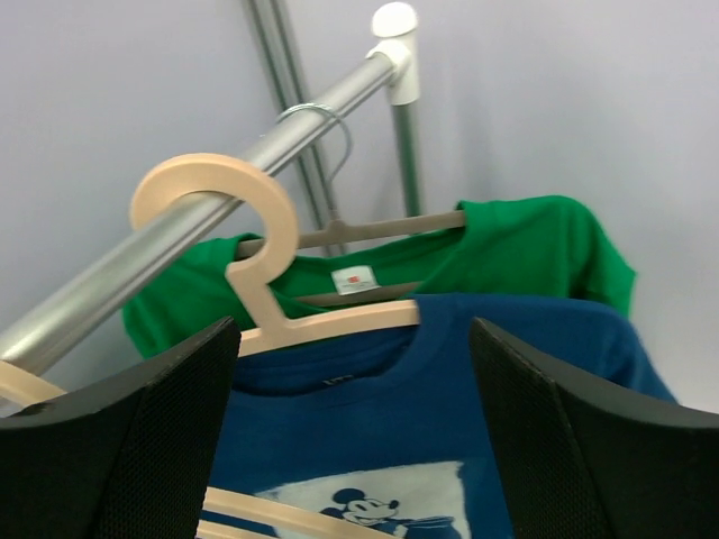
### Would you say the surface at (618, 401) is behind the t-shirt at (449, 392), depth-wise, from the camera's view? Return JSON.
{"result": false}

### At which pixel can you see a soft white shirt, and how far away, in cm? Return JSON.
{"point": null, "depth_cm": null}

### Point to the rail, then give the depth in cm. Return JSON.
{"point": [170, 241], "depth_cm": 19}

